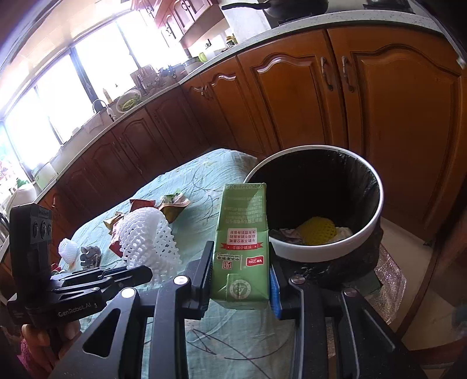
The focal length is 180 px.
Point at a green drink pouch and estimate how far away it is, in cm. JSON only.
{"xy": [240, 259], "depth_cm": 9.8}
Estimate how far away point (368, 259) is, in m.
0.166
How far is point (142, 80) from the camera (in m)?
1.362
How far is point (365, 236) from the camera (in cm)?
15.5
